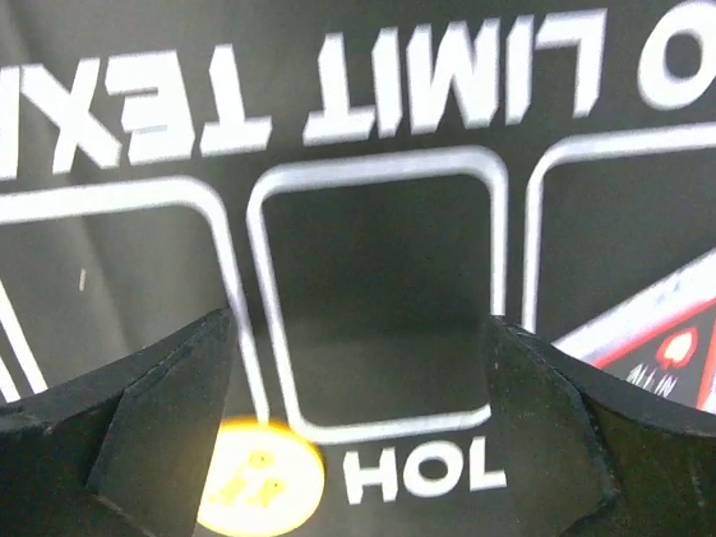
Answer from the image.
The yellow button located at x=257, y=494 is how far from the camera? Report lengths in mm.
approximately 181 mm

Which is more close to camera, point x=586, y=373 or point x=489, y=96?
point x=586, y=373

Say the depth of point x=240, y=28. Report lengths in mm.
approximately 119 mm

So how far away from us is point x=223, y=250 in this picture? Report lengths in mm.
approximately 143 mm

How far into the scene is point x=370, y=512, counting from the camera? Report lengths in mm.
approximately 191 mm

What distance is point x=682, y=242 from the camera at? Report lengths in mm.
approximately 147 mm

